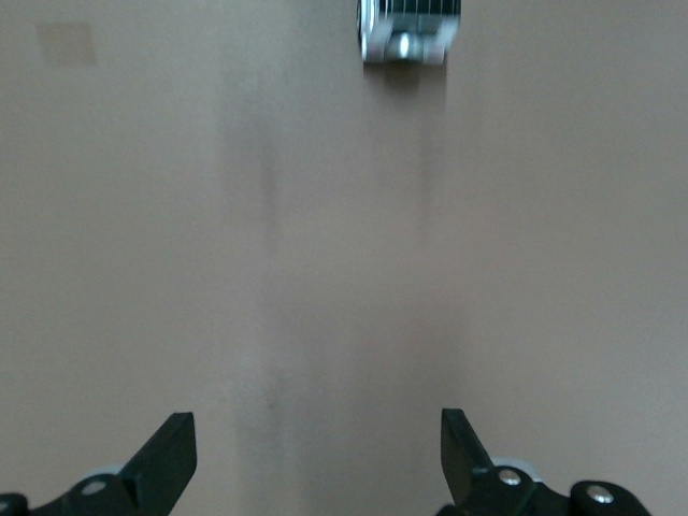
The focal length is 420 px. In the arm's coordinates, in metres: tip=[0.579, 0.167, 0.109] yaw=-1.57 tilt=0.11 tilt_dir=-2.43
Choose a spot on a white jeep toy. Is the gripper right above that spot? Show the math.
White jeep toy: at (406, 33)
Where the gripper would land: (319, 326)
Gap right in the picture ≈ 0.052 m
Gap up in the picture ≈ 0.172 m
Picture right, in the arm's axes = (cos(yaw), sin(yaw)) = (cos(-1.57), sin(-1.57)) = (0.001, -1.000)
Picture up, in the arm's axes = (-sin(yaw), cos(yaw)) = (1.000, 0.001)
Move = gap right × picture right + gap up × picture up = 0.052 × (0.001, -1.000) + 0.172 × (1.000, 0.001) = (0.172, -0.052) m
New position = tip + move = (0.579, 0.167) + (0.172, -0.052) = (0.751, 0.115) m
Distance to move = √(0.172² + (-0.052)²) = 0.180 m
Lined up (within 0.02 m)? 0.180 ≥ 0.02, so no
